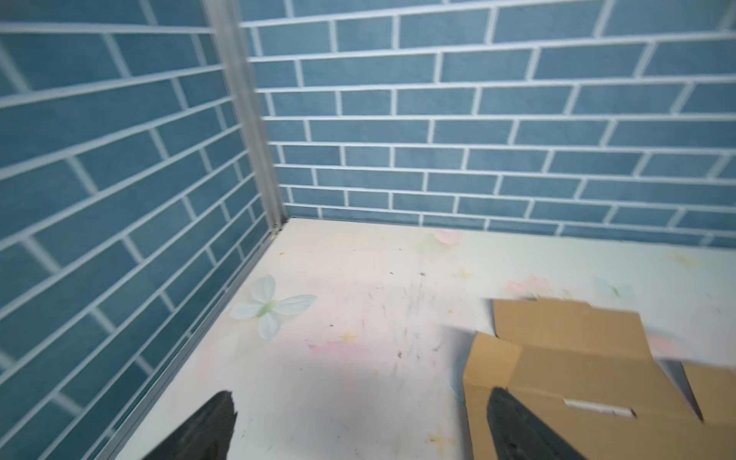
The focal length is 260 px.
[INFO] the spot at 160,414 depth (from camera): 27 cm
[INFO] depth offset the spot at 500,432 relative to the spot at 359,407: -18 cm
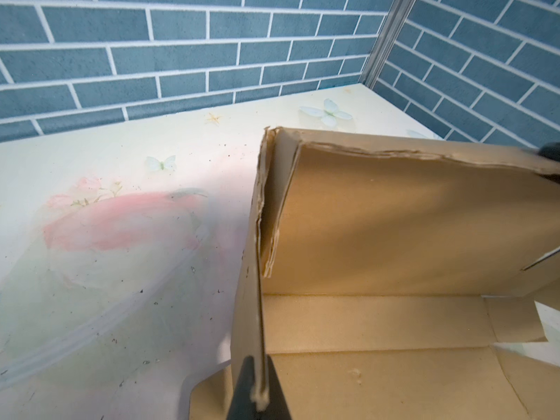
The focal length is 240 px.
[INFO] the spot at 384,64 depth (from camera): 72 cm
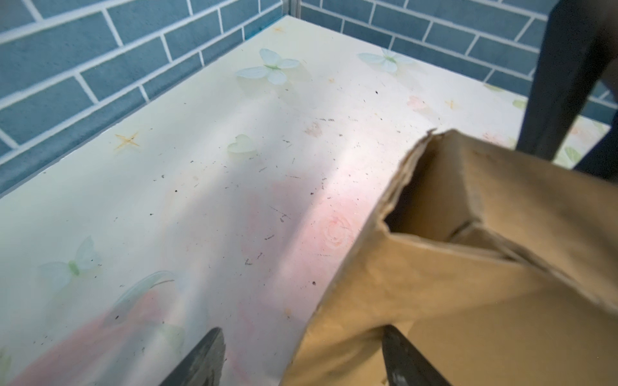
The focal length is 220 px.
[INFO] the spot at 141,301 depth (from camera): 18 cm
